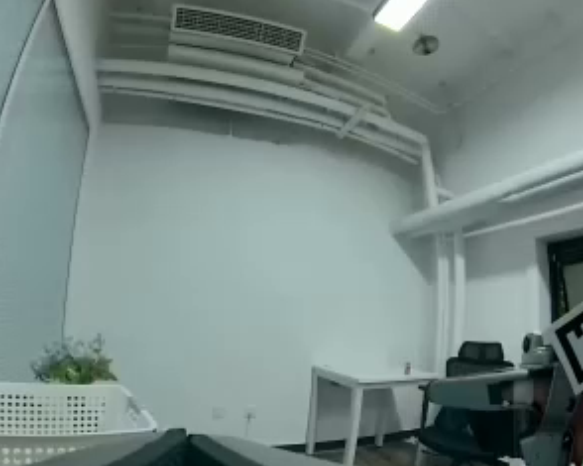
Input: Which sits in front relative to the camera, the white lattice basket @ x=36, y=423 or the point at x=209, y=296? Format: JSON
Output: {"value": "white lattice basket @ x=36, y=423"}
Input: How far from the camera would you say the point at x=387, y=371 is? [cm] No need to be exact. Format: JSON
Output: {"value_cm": 234}
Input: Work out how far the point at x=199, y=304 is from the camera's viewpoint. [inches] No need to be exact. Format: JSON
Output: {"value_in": 81}
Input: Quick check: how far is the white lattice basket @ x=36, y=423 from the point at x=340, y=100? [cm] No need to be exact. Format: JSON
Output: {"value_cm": 282}
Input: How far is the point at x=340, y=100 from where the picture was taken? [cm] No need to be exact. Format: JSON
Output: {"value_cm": 258}
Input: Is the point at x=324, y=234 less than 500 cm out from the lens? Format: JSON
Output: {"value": true}
